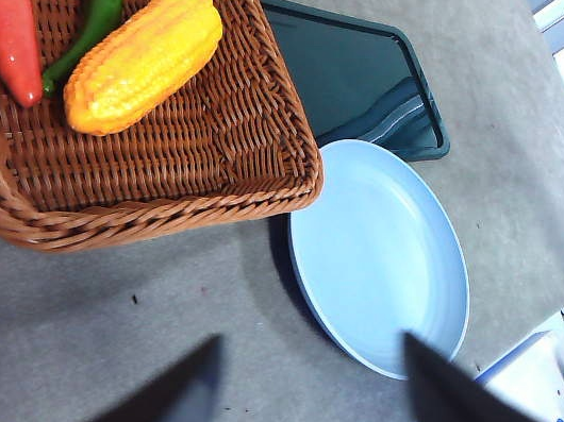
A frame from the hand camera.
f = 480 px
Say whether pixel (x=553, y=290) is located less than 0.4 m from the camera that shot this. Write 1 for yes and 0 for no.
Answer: 0
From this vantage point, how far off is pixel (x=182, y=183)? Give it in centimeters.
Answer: 31.3
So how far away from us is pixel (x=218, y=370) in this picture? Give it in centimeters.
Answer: 11.6
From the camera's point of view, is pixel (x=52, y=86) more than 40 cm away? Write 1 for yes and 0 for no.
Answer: 0
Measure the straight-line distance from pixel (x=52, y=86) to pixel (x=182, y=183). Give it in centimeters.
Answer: 8.7
